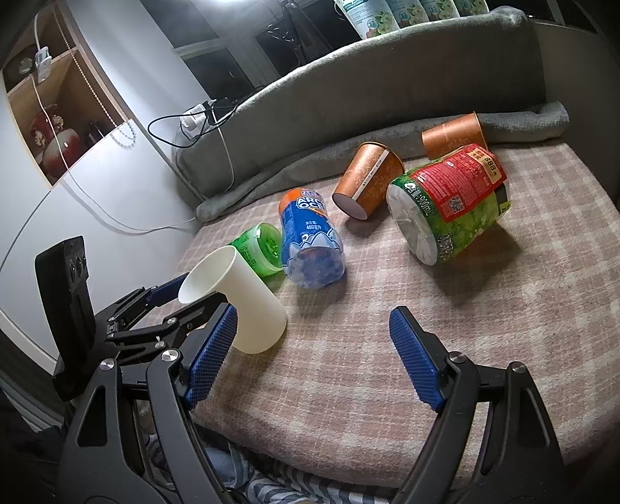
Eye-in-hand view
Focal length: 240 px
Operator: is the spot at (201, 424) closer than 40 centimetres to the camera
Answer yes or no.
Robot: yes
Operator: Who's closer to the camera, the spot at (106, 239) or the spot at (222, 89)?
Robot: The spot at (106, 239).
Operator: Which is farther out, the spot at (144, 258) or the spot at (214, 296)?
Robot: The spot at (144, 258) sits farther back.
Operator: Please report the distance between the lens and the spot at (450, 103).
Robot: It's 28 centimetres away.
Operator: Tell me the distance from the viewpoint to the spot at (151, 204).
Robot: Depth: 54 centimetres.
